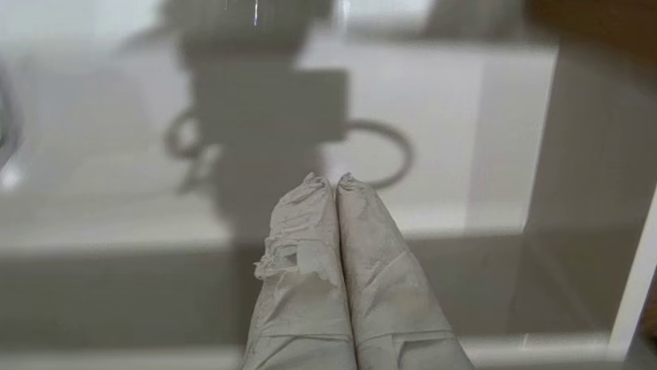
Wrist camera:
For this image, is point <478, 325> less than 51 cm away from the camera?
Yes.
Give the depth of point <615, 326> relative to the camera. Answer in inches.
14.7 in.
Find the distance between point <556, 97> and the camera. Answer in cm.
45.6 cm.
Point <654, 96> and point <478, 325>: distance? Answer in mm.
195 mm.
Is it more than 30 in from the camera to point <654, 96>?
No.
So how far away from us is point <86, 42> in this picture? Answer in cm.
42.6 cm.
